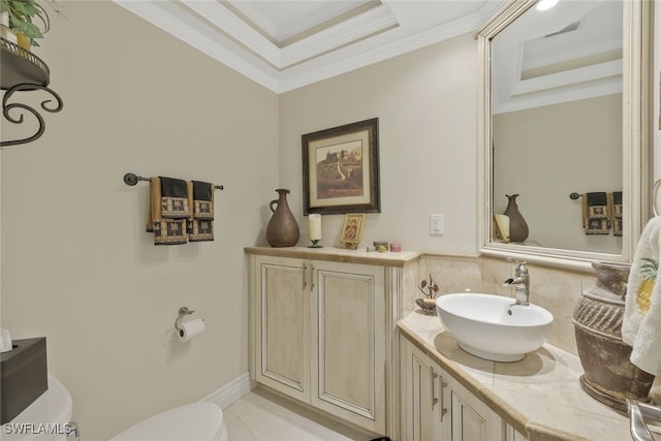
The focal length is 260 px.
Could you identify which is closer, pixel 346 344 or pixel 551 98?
pixel 551 98

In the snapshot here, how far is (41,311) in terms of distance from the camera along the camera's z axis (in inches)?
42.5

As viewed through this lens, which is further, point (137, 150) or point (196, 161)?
point (196, 161)

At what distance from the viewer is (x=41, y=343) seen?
0.78m

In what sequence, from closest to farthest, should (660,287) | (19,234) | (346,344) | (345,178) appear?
1. (660,287)
2. (19,234)
3. (346,344)
4. (345,178)

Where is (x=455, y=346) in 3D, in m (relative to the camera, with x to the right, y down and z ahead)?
(0.53, 0.53, 1.10)

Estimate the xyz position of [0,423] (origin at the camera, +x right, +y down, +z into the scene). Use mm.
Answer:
(-835, 515, 661)

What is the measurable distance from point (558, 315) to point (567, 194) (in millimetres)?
525

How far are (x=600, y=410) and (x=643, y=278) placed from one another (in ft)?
1.26

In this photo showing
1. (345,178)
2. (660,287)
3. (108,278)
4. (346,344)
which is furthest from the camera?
(345,178)

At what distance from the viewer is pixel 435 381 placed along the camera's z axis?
43.6 inches

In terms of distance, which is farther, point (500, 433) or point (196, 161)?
point (196, 161)

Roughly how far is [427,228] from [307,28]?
167 cm

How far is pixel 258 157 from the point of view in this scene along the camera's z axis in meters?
2.10

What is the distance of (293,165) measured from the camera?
2230mm

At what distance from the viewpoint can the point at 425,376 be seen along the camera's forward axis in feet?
3.88

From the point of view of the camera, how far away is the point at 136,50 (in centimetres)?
139

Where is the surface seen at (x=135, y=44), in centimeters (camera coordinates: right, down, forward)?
(-103, -93, 139)

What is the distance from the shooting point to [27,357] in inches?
28.5

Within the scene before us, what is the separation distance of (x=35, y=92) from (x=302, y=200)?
1522 mm

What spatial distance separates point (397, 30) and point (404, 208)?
1138mm

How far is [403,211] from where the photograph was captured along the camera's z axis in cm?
176

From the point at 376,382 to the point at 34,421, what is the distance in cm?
135
